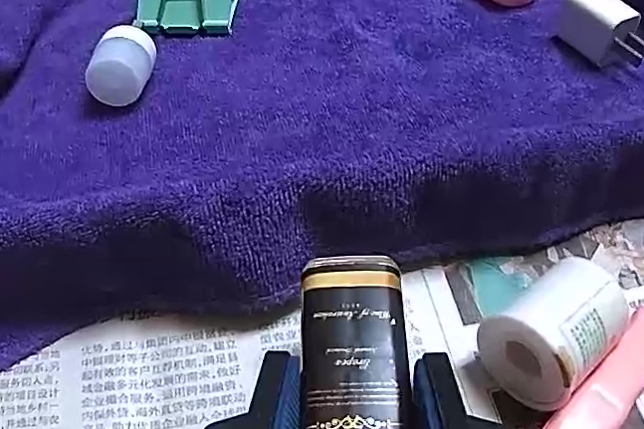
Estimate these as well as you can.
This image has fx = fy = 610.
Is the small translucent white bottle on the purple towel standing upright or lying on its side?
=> It is lying on its side.
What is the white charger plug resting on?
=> It is resting on the purple towel.
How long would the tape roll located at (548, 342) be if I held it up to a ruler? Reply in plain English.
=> Approximately 4.1 cm.
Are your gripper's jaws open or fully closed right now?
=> They are open, with a gap between them.
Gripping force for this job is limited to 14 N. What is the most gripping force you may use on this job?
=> 14 N
